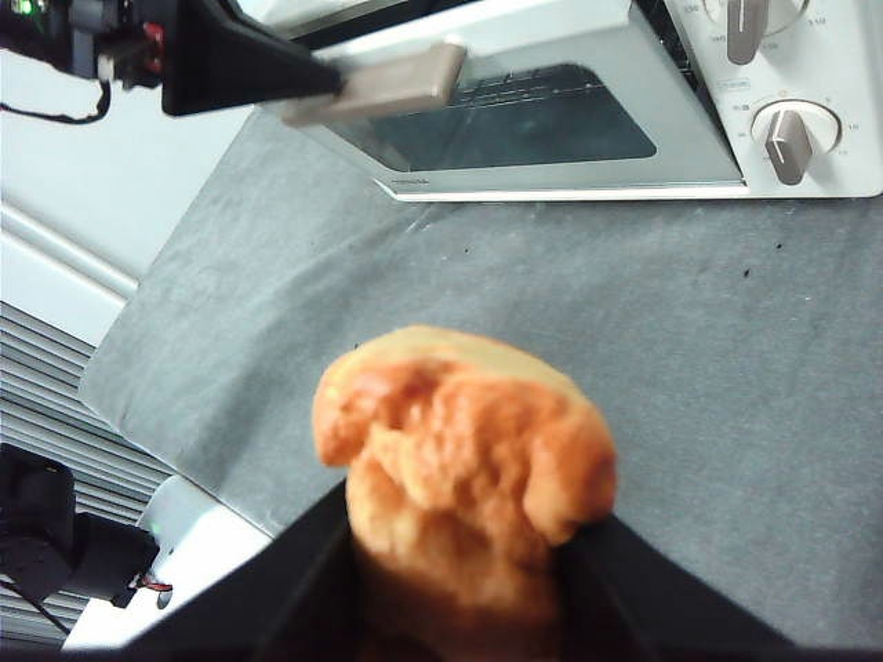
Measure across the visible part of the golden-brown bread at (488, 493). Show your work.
Real size ≈ 3.8 cm
Endpoints: (346, 493), (614, 493)
Size in pixels = 614 − 346 = 268 px
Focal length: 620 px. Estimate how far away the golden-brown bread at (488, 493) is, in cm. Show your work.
Distance from the camera = focal length × real size / size in pixels = 620 × 3.8 / 268 = 8.8 cm
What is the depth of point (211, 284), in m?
0.721
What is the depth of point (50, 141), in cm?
133.1
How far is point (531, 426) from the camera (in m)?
0.084
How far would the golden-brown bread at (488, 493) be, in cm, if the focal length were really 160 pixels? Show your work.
Distance from the camera = focal length × real size / size in pixels = 160 × 3.8 / 268 = 2.3 cm
